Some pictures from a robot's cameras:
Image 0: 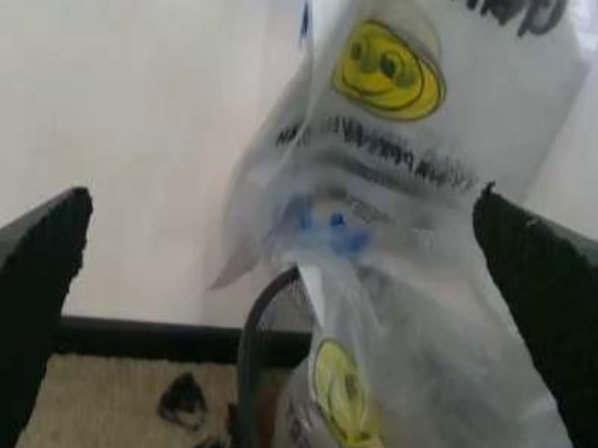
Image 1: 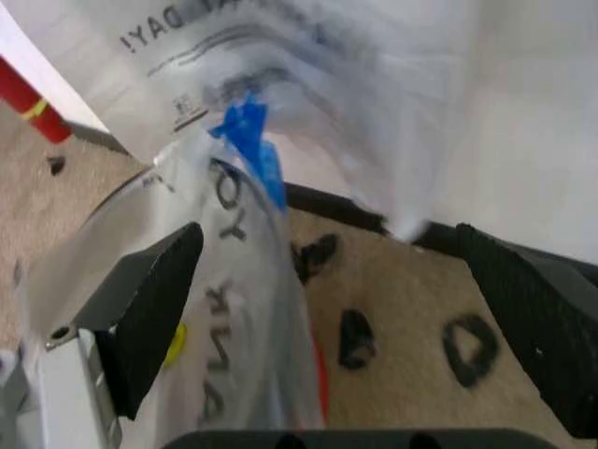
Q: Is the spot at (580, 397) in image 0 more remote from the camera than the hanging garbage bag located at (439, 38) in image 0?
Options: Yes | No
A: No
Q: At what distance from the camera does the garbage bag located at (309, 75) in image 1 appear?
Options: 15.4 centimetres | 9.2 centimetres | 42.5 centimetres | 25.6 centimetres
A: 25.6 centimetres
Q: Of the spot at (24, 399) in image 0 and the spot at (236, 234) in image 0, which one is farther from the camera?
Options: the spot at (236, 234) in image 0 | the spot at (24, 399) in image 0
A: the spot at (236, 234) in image 0
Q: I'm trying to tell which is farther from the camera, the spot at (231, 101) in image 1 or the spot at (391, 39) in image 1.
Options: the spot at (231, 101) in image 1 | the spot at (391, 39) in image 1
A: the spot at (231, 101) in image 1
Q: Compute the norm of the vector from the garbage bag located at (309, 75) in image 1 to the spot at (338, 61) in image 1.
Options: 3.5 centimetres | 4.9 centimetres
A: 4.9 centimetres
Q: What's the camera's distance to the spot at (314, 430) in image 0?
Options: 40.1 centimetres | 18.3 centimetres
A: 40.1 centimetres
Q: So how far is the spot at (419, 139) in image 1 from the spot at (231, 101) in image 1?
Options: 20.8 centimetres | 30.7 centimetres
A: 20.8 centimetres
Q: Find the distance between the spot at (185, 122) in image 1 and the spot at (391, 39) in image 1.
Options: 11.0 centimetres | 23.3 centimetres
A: 23.3 centimetres
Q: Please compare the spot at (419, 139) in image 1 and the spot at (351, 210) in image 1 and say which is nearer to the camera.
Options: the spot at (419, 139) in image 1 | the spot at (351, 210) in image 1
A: the spot at (419, 139) in image 1
